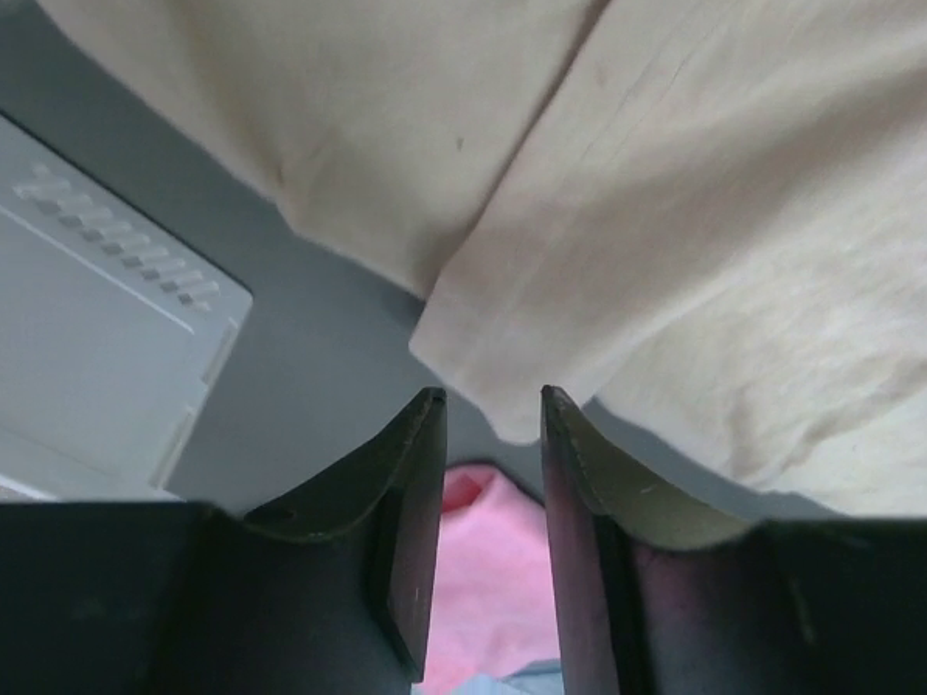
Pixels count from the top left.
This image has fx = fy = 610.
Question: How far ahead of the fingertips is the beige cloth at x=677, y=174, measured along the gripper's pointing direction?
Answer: 44 mm

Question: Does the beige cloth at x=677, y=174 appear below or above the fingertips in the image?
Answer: Above

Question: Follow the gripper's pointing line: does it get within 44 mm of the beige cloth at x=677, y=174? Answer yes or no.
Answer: No

